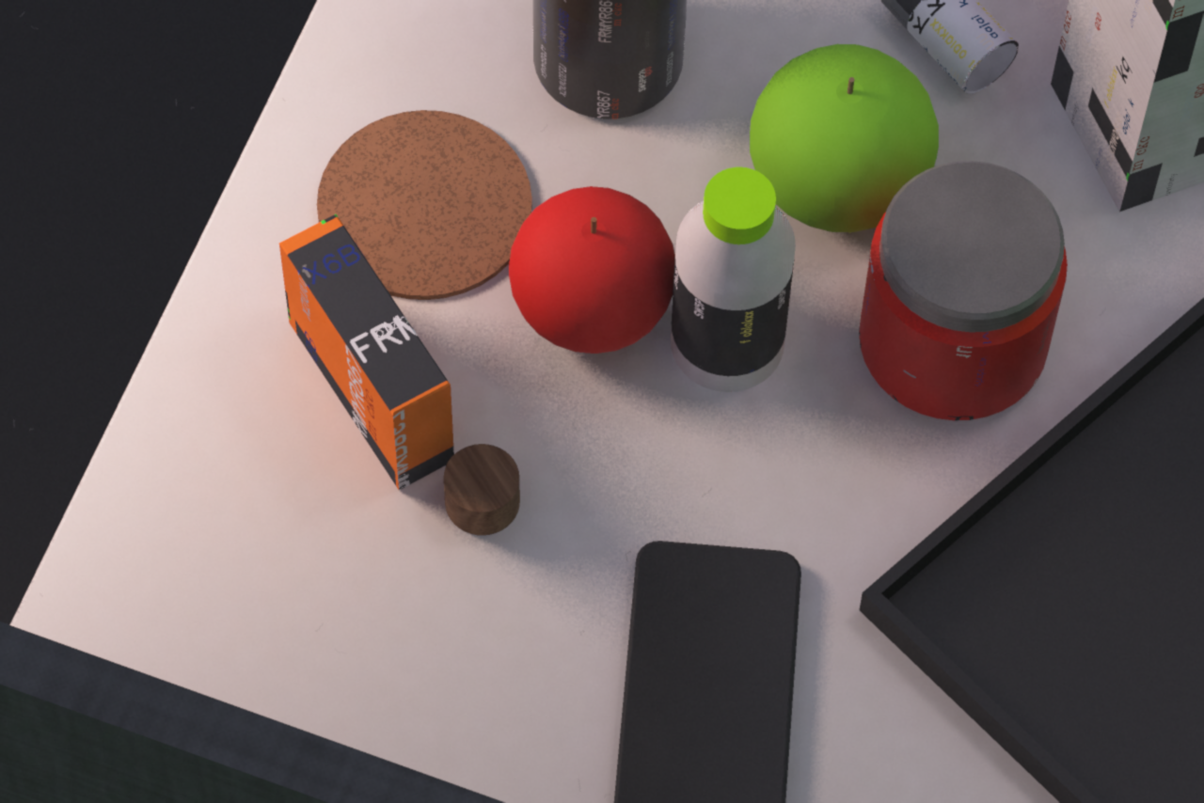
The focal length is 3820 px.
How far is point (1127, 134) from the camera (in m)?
1.69
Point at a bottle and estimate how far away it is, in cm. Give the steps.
Position in the image: (732, 283)
Edges: (674, 274), (790, 284)
Span in the image = √((790 − 674)² + (284 − 274)²) = 116 px
True span ≈ 4.9 cm
Distance = focal length × true span / span in the image = 3820 × 4.9 / 116 = 161.4 cm
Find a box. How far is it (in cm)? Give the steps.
Position in the image: (368, 352)
Edges: (293, 236), (443, 466)
Span in the image = √((443 − 293)² + (466 − 236)²) = 275 px
True span ≈ 12.0 cm
Distance = focal length × true span / span in the image = 3820 × 12.0 / 275 = 166.7 cm
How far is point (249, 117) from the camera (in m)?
2.68
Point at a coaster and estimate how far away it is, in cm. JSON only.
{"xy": [428, 201], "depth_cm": 172.4}
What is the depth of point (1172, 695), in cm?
161.8
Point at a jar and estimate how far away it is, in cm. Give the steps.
Position in the image: (962, 291)
Edges: (931, 415), (992, 163)
Span in the image = √((992 − 931)² + (415 − 163)²) = 259 px
True span ≈ 11.6 cm
Distance = focal length × true span / span in the image = 3820 × 11.6 / 259 = 171.1 cm
